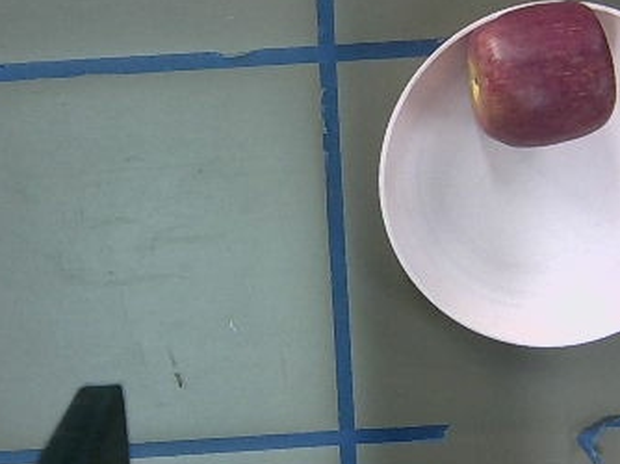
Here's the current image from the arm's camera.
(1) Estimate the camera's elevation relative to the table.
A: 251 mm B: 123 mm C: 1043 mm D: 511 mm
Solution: D: 511 mm
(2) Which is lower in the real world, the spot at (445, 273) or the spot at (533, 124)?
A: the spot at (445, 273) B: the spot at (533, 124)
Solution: A: the spot at (445, 273)
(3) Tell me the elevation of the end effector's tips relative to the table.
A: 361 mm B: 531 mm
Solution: A: 361 mm
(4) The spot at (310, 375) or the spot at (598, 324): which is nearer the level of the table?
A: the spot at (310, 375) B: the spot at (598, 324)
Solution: A: the spot at (310, 375)
